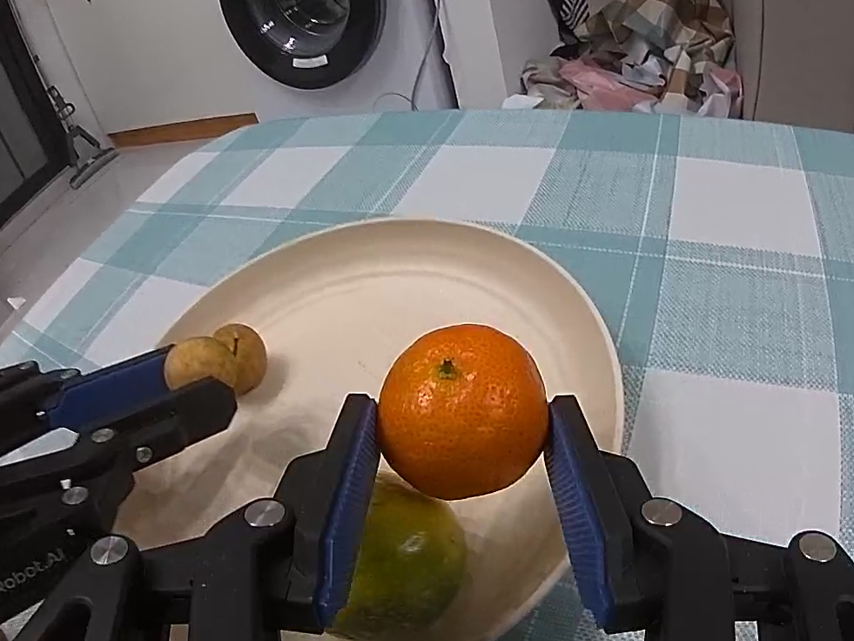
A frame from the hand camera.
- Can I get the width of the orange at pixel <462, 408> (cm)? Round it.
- Roughly 4 cm.
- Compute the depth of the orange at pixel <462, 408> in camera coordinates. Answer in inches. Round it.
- Roughly 4 in from the viewpoint.
